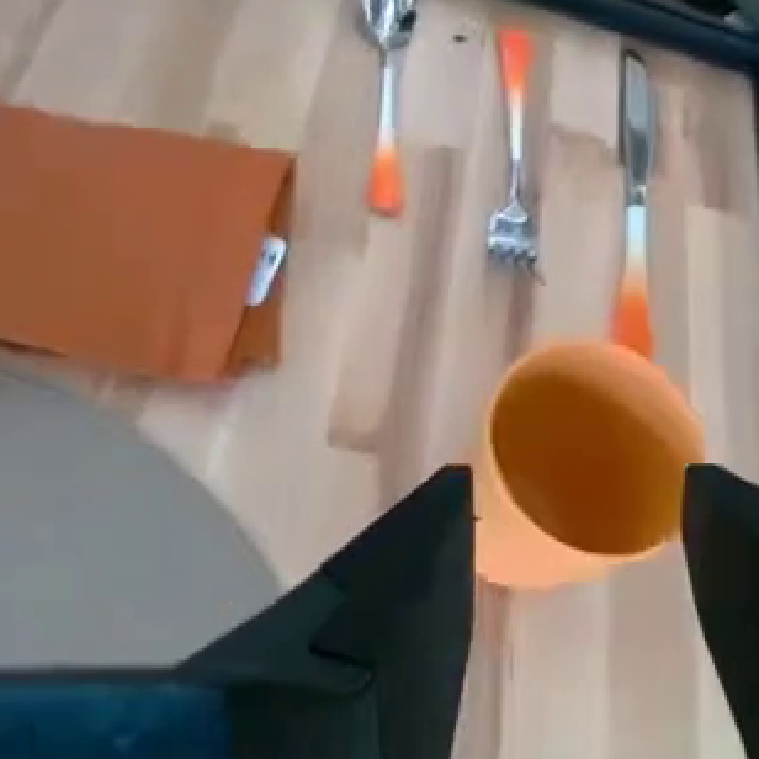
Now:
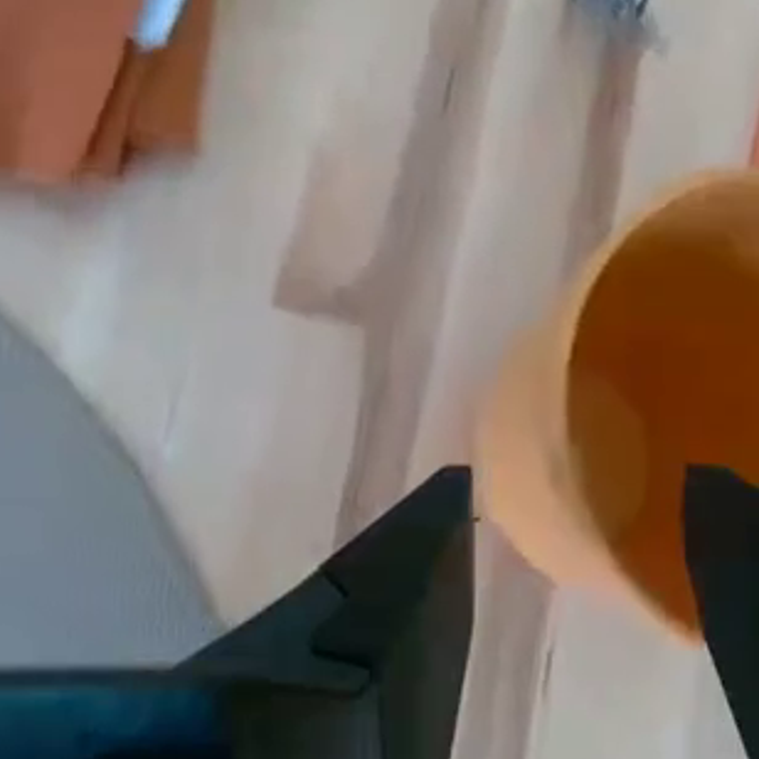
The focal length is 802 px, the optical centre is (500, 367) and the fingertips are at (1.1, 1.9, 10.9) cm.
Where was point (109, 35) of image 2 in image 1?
[235, 301]
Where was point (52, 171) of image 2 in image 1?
[207, 371]
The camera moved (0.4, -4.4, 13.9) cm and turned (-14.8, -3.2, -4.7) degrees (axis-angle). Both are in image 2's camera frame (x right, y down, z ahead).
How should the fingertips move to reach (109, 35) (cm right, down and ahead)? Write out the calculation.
Same point in image 1: (235, 301)
Lens distortion: small
Corrected for the turn = (235, 301) rotated by (14.8, 3.2, 4.7) degrees = (285, 65)
Shift in x = 285 - 109 = 176 px
Pixels from centre = 285 - 500 = -215 px
Depth = (focal length * move right - pixels from centre * move ahead) / shift = (802 * 0.4 - (-215) * 13.9) / 176 = (320.8 - (-2988.5)) / 176 = 3309.3 / 176 = 18.8 cm
Right of the camera = (x - centre x) * depth / focal length = (109 - 500) * 18.8 / 802 = -9.2 cm
Down from the camera = (y - centre y) * depth / focal length = (35 - 367) * 18.8 / 802 = -7.8 cm
Offset = (right, down, depth) - fingertips = (-9.2, -7.8, 18.8) - (1.1, 1.9, 10.9) = (-10.3, -9.7, 7.9) cm
Between the fingers? no
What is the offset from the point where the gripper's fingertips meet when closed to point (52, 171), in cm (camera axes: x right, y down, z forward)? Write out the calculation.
Same point in image 1: (207, 371)
Lens distortion: small
Corrected for the turn = (207, 371) rotated by (14.8, 3.2, 4.7) degrees = (257, 138)
Shift in x = 257 - 52 = 205 px
Pixels from centre = 257 - 500 = -243 px
Depth = (focal length * move right - pixels from centre * move ahead) / shift = (802 * 0.4 - (-243) * 13.9) / 205 = (320.8 - (-3377.7)) / 205 = 3698.5 / 205 = 18.0 cm
Right of the camera = (x - centre x) * depth / focal length = (52 - 500) * 18.0 / 802 = -10.1 cm
Down from the camera = (y - centre y) * depth / focal length = (171 - 367) * 18.0 / 802 = -4.4 cm
Offset = (right, down, depth) - fingertips = (-10.1, -4.4, 18.0) - (1.1, 1.9, 10.9) = (-11.2, -6.3, 7.1) cm
Between the fingers? no
